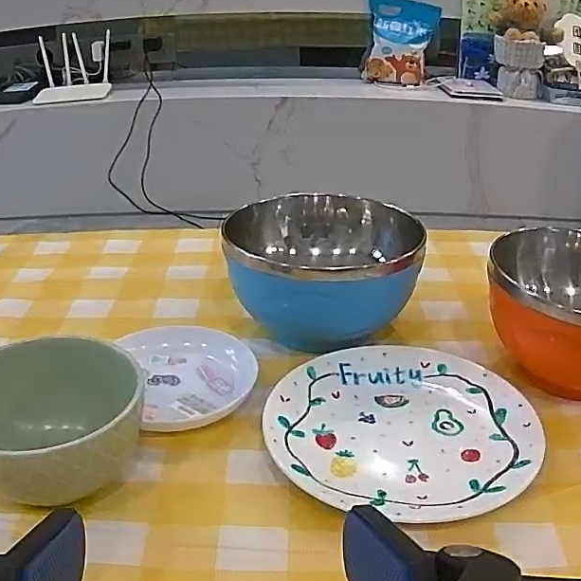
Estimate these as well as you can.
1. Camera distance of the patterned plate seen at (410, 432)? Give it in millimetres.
roughly 343 millimetres
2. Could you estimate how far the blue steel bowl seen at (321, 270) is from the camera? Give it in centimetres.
roughly 36.4 centimetres
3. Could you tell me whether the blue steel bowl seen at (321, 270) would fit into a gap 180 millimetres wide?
yes
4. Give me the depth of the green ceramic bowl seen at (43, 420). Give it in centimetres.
roughly 34.9 centimetres
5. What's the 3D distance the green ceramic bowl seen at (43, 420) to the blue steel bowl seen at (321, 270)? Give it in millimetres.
roughly 163 millimetres
